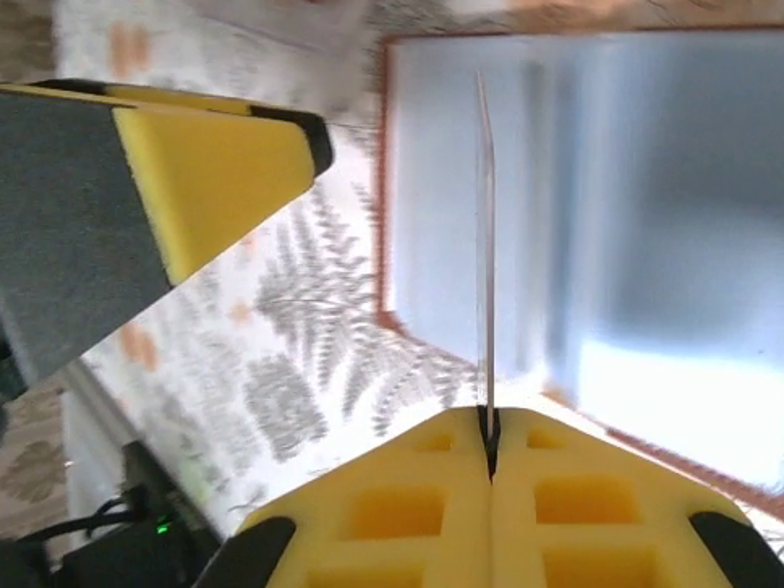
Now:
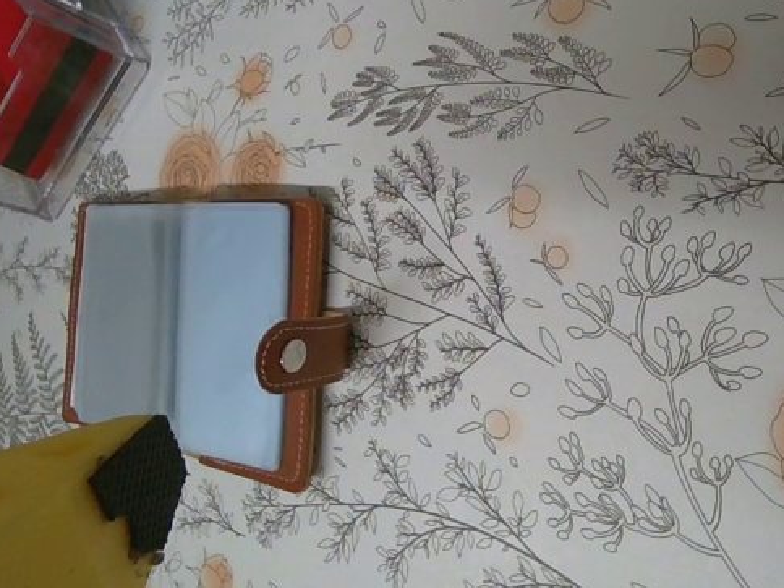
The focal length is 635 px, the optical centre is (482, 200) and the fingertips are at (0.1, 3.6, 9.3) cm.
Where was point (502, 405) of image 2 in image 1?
out of view
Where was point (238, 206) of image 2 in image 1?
[715, 37]
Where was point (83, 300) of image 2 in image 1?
[399, 175]
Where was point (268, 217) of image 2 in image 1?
out of view
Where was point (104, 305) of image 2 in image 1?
[436, 181]
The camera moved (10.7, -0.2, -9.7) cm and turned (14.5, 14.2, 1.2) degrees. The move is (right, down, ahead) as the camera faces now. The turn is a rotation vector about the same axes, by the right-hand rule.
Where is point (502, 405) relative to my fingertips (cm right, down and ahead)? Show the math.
Same point in image 1: out of view, so can't triangulate
Estimated depth ≈ 19.3 cm
Right of the camera = (x - centre x) × depth / focal length = (502 - 482) × 19.3 / 635 = 0.6 cm
Down from the camera = (y - centre y) × depth / focal length = (405 - 200) × 19.3 / 635 = 6.2 cm
From the fingertips = (right, down, depth) - fingertips = (0.6, 6.2, 19.3) - (0.1, 3.6, 9.3) = (0.5, 2.6, 10.0) cm
Would the fingertips close on that exact spot? no
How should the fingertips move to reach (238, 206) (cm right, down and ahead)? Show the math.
Same point in image 1: (715, 37)
Lens distortion: small
With the camera's turn undone = (715, 37) rotated by (-14.5, -14.2, -1.2) degrees = (542, 203)
Parallax in x = 542 - 238 = 304 px
Pixels from centre = 542 - 482 = 60 px
Depth = (focal length × move right - pixels from centre × move ahead) / parallax = (635 × 10.7 - 60 × (-9.7)) / 304 = (6794.5 - (-582)) / 304 = 7376.5 / 304 = 24.3 cm
Right of the camera = (x - centre x) × depth / focal length = (238 - 482) × 24.3 / 635 = -9.3 cm
Down from the camera = (y - centre y) × depth / focal length = (206 - 200) × 24.3 / 635 = 0.2 cm
From the fingertips = (right, down, depth) - fingertips = (-9.3, 0.2, 24.3) - (0.1, 3.6, 9.3) = (-9.4, -3.4, 15.0) cm
Would the fingertips close on that exact spot? no
